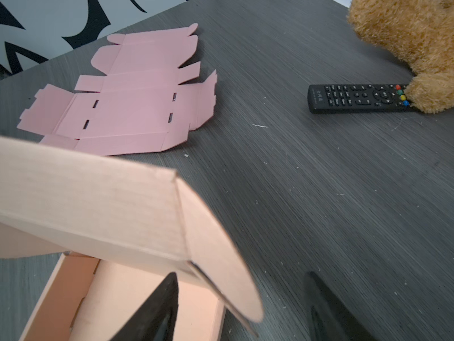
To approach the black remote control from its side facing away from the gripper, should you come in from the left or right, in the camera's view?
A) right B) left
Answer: A) right
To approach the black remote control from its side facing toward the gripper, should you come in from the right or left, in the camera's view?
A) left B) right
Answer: A) left
